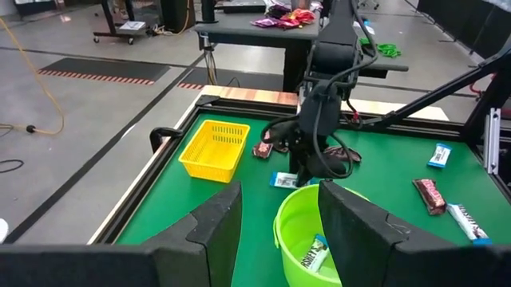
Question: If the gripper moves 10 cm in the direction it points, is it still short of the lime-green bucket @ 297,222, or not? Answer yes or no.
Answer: Yes

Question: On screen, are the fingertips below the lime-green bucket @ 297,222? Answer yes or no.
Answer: No

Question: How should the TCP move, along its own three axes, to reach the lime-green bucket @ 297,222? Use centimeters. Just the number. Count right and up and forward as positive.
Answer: (+5.1, -19.6, +24.3)

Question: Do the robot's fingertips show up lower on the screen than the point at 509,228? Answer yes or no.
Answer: No

